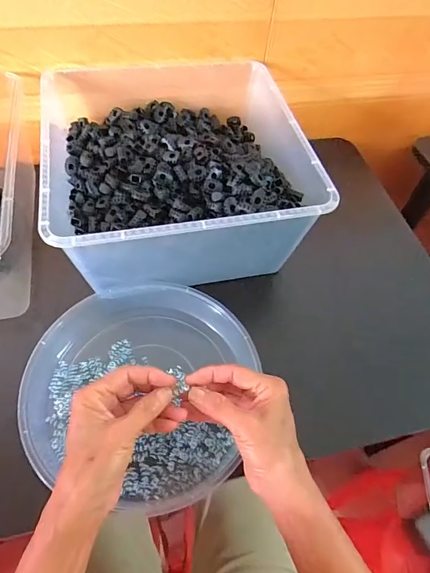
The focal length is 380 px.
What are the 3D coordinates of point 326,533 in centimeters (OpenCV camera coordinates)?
(8.5, 18.7, 29.0)

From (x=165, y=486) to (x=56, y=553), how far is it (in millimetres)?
117

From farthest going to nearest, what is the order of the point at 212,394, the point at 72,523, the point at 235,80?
the point at 235,80 > the point at 212,394 > the point at 72,523

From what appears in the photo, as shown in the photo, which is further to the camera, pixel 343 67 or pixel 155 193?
pixel 343 67

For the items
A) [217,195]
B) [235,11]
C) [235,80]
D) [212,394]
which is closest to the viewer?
[212,394]

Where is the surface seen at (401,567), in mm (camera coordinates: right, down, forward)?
(285, 430, 586)

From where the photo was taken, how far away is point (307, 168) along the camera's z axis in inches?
17.14

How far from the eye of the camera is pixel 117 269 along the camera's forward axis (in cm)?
42.0

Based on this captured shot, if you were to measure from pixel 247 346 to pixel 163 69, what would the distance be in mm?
400

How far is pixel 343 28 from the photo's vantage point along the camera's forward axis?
536 mm

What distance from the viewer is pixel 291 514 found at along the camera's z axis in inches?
11.49

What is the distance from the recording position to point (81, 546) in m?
0.28

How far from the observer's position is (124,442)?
28.8 centimetres

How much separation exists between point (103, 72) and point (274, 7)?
9.52 inches

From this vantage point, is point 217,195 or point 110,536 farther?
point 110,536

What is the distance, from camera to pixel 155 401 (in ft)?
1.04

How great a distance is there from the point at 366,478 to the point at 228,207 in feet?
1.82

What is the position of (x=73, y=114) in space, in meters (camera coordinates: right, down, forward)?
(-0.197, -0.240, 0.533)

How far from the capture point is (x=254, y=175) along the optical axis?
0.43 metres

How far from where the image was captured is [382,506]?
639 millimetres

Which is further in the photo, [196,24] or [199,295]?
[196,24]

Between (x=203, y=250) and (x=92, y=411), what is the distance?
216 millimetres

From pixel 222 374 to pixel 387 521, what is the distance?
1.666 ft
